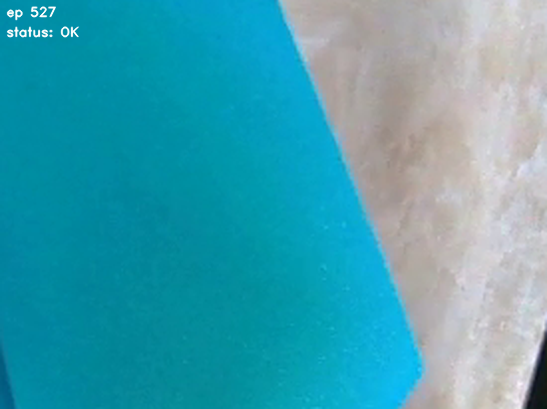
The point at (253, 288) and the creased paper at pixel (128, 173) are 2.3 centimetres apart.
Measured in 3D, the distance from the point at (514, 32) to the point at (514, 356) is 16.8 centimetres.
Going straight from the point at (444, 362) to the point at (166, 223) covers 21.9 centimetres.
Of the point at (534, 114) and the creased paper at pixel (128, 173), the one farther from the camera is the point at (534, 114).
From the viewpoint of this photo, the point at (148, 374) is 10.2 centimetres away.
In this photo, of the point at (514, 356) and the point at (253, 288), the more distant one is the point at (514, 356).
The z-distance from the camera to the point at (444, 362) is 29.7 centimetres.
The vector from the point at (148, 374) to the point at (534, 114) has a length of 27.1 centimetres.
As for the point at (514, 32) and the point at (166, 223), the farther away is the point at (514, 32).
